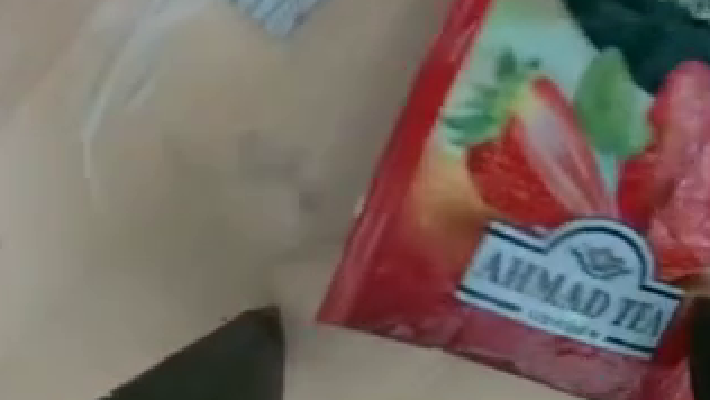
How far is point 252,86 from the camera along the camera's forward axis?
3.55 inches

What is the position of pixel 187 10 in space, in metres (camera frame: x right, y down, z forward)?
(-0.019, -0.022, 0.086)

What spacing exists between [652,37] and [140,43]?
61 millimetres

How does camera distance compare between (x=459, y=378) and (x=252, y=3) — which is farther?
(x=459, y=378)

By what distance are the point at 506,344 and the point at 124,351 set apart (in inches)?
2.09

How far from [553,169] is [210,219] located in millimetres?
45

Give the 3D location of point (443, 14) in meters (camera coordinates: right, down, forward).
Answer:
(0.011, -0.022, 0.087)

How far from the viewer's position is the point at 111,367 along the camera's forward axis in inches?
4.13

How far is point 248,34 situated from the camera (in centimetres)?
8.8

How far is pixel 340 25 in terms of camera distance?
87mm

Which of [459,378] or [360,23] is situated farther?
[459,378]

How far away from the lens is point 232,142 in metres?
0.09

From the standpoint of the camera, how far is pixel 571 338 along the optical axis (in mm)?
99

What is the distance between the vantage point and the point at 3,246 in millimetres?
98

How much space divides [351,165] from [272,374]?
1.18 inches

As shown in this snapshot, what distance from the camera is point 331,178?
0.10 m

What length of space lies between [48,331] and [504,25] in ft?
0.24

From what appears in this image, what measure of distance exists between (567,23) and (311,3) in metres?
0.03

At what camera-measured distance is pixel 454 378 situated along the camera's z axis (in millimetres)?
107

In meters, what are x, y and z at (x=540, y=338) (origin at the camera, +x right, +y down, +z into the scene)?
(0.026, 0.019, 0.099)
